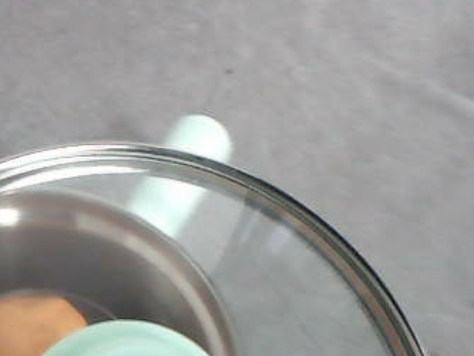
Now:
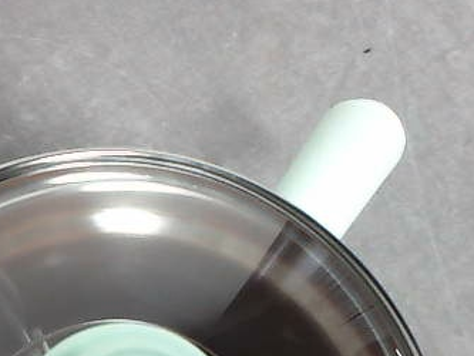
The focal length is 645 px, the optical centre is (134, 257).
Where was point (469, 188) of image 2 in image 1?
[312, 175]
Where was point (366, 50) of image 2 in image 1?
[228, 71]
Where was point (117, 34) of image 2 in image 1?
[23, 70]
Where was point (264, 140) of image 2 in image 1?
hidden
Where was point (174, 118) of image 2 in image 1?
[75, 136]
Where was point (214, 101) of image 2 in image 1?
[107, 120]
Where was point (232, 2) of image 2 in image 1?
[117, 37]
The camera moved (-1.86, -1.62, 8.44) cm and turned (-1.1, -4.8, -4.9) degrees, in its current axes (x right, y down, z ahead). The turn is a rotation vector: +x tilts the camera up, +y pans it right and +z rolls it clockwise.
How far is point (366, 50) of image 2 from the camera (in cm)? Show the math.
In image 1: (228, 71)
Lens distortion: small
With the camera's turn undone = (228, 71) rotated by (1.1, 4.8, 4.9) degrees = (301, 65)
Parallax in x = 301 - 366 = -65 px
Pixels from centre = 301 - 134 = 167 px
Depth = (focal length × move right - pixels from centre × move ahead) / parallax = (645 × (-1.86) - 167 × 8.44) / (-65) = (-1199.7 - 1409.48) / (-65) = -2609.18 / (-65) = 40.1 cm
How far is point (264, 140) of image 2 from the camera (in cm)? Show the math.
In image 1: hidden, so can't triangulate
Depth ≈ 37.4 cm
